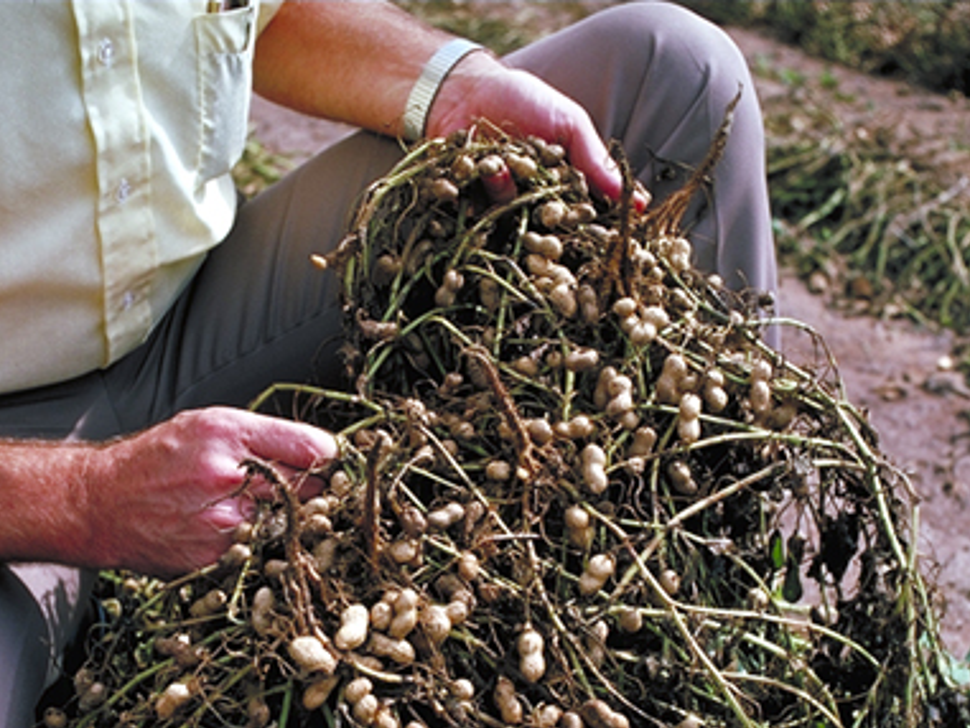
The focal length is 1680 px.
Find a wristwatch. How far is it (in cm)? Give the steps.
Pixel: (431, 85)
Opposite edges: (403, 136), (462, 39)
Size in pixels = √((462 − 403)² + (136 − 39)²) = 114 px
Real size ≈ 6.3 cm
Depth = focal length × real size / size in pixels = 1680 × 6.3 / 114 = 92.8 cm
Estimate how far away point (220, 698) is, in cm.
68.7
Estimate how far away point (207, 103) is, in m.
0.90
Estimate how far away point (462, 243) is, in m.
0.79
